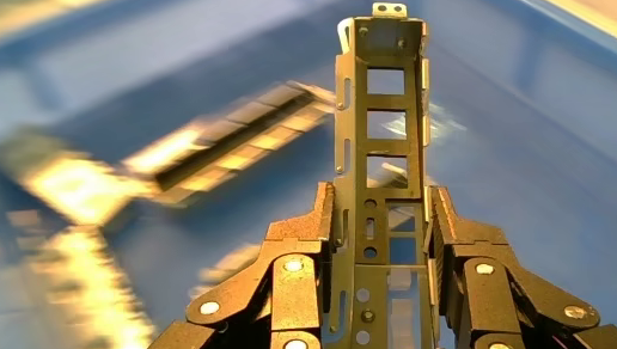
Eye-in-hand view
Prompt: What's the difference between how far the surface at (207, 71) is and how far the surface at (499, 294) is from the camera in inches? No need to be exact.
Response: About 12 in further away.

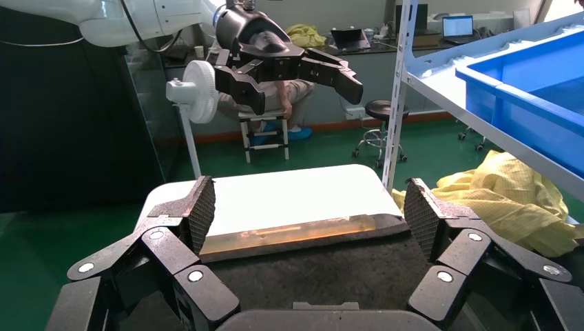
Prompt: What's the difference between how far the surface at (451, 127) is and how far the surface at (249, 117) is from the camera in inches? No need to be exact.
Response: About 26 in further away.

